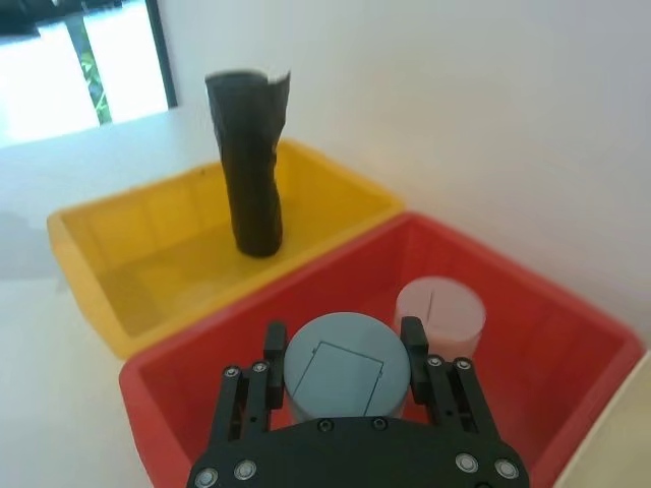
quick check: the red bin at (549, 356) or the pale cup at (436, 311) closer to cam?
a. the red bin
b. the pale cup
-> b. the pale cup
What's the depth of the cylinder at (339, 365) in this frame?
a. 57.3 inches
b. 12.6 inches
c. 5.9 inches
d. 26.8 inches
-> c. 5.9 inches
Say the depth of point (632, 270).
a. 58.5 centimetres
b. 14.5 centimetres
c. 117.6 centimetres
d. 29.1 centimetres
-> d. 29.1 centimetres
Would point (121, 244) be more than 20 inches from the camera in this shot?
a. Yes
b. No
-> b. No
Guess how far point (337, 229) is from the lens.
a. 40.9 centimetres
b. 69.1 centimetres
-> a. 40.9 centimetres
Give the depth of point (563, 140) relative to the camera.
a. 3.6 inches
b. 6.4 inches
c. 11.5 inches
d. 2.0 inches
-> c. 11.5 inches
